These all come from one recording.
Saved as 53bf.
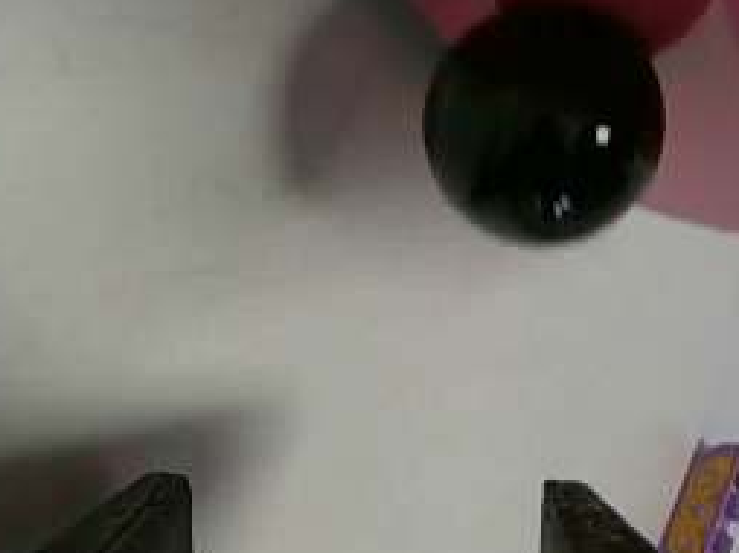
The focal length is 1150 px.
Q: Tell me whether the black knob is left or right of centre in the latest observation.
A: right
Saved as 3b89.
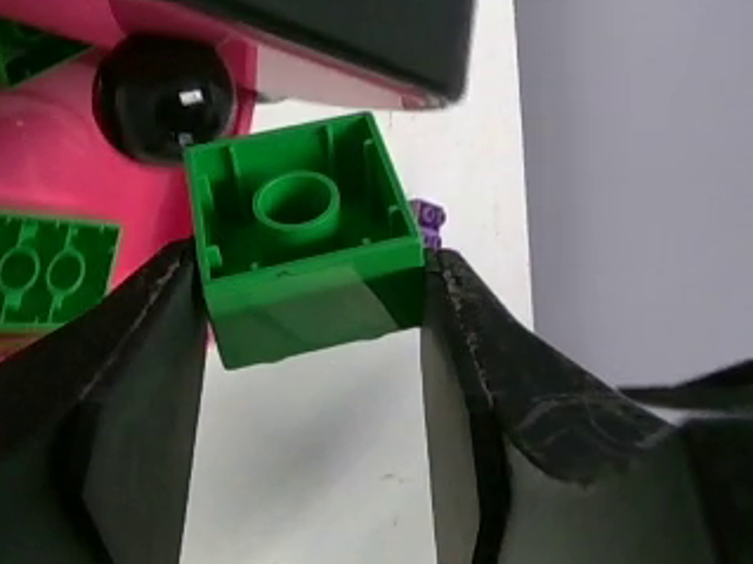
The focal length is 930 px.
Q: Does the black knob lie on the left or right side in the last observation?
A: left
